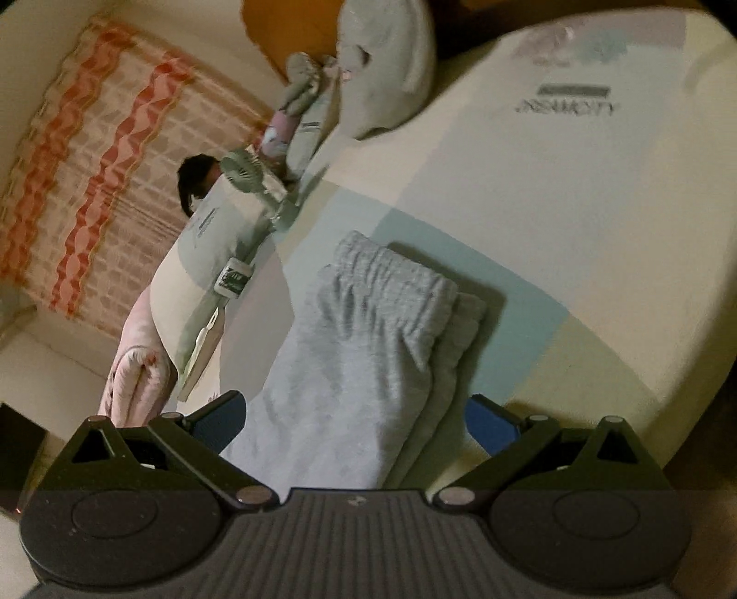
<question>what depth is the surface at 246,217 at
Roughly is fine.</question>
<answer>80 centimetres</answer>
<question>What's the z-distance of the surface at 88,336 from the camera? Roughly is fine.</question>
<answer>247 centimetres</answer>
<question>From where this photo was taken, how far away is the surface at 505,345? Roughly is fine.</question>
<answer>16 centimetres</answer>
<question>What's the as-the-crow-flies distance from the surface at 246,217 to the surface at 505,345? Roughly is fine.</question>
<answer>78 centimetres</answer>
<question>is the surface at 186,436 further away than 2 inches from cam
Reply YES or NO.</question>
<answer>YES</answer>
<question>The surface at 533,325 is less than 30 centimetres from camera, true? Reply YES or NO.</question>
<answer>YES</answer>
